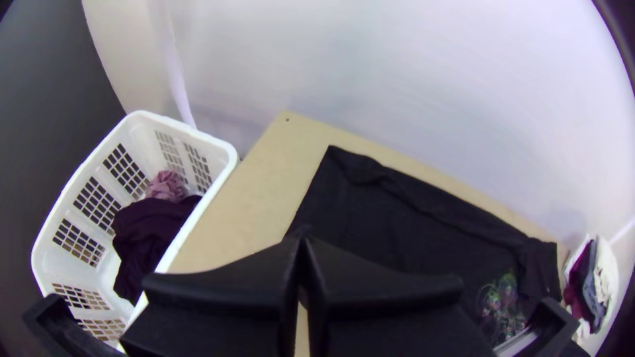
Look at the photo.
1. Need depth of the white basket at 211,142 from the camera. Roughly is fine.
Approximately 440 mm.
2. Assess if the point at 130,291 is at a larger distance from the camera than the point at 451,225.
Yes.
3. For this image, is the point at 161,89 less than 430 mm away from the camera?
No.
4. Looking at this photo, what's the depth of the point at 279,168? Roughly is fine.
Approximately 401 mm.
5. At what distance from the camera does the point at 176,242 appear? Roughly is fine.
Approximately 316 mm.
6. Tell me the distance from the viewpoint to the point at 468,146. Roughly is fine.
Approximately 408 mm.
